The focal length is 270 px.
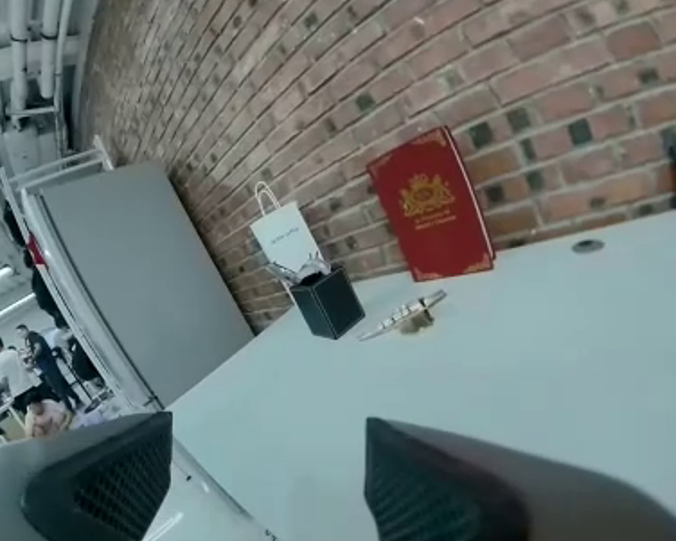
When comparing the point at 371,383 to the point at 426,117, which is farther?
the point at 426,117

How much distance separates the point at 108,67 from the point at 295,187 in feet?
4.280

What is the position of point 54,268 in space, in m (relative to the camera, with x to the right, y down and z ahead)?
(-0.914, -0.025, 0.586)

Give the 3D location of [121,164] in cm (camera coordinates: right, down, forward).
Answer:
(-123.6, -67.3, 123.0)

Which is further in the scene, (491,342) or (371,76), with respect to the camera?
(371,76)

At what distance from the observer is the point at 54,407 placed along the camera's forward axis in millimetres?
1725

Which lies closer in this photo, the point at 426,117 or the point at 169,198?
the point at 426,117

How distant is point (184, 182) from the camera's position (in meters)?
1.003

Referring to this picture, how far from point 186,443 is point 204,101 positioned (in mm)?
986

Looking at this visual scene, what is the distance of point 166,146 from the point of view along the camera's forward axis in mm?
959

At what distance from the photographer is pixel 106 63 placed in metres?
0.893

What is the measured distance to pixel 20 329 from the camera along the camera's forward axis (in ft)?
7.384

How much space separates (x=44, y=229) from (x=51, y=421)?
2962 millimetres

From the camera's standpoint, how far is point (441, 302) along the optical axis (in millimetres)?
483

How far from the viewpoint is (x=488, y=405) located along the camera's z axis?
251mm

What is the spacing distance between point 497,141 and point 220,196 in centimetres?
86.1

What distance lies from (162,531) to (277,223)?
1518mm

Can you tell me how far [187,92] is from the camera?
2.534 feet

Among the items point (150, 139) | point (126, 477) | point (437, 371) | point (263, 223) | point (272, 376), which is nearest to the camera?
point (126, 477)

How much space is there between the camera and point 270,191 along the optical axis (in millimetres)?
806

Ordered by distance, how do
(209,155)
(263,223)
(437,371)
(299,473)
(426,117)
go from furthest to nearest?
(209,155) > (263,223) > (426,117) > (437,371) > (299,473)

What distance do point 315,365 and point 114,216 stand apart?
862mm

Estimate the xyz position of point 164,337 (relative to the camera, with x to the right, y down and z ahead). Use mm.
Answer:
(-592, 231, 792)
